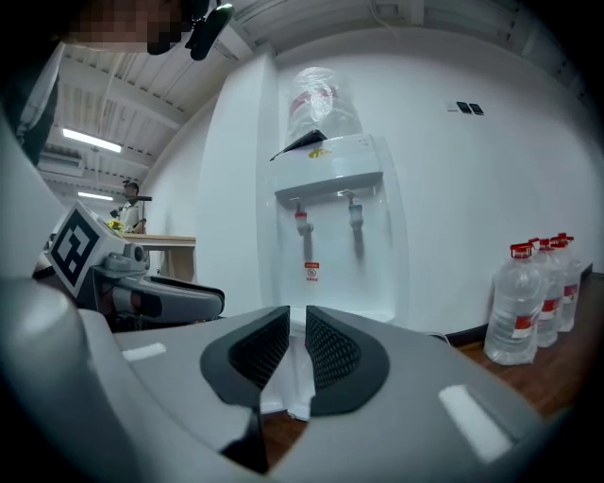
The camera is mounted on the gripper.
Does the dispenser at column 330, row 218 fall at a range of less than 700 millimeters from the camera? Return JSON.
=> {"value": true}
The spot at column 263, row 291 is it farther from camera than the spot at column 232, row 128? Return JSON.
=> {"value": false}
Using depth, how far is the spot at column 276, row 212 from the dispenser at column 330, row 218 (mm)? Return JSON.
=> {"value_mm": 123}
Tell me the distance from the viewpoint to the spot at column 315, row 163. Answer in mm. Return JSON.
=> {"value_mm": 283}
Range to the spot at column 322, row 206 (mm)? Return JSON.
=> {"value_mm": 310}
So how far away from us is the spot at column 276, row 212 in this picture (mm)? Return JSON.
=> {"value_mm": 323}
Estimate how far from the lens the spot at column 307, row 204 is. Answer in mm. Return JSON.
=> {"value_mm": 320}
